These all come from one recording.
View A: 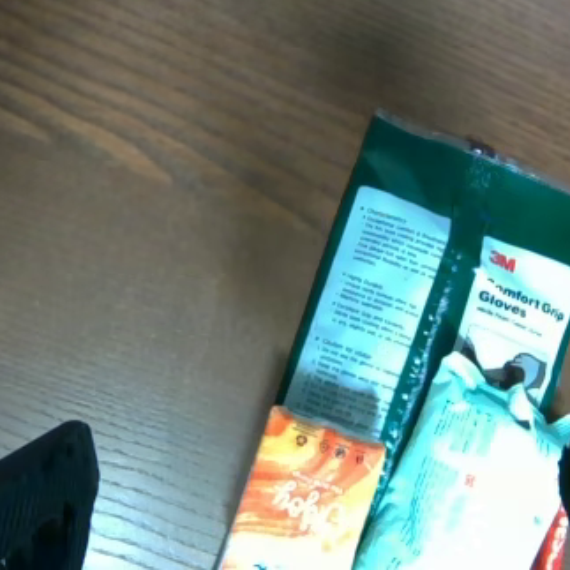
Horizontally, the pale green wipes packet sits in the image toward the right.
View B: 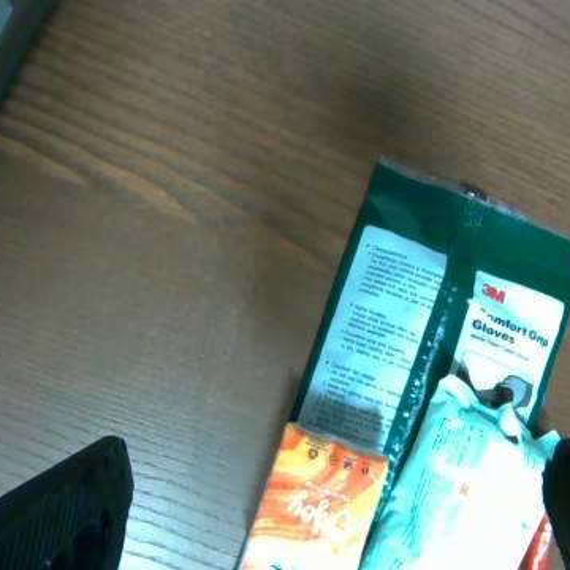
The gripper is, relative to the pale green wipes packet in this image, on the left.
